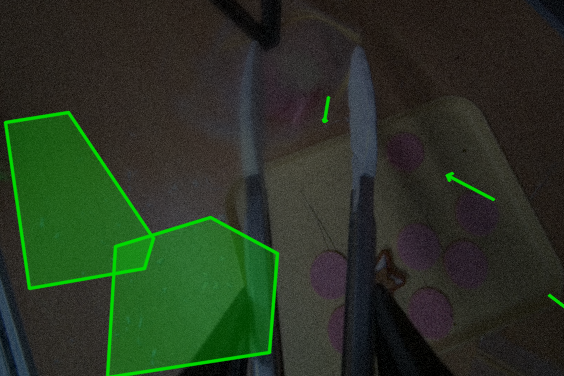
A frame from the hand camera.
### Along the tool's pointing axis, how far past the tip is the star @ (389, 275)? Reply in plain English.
The star @ (389, 275) lies ahead of the gripper tips, along the gripper axis, by 10.2 cm.

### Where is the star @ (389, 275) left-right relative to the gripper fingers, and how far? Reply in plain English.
The horizontal offset in the image from the tool tip to the star @ (389, 275) is 8.1 cm to the right.

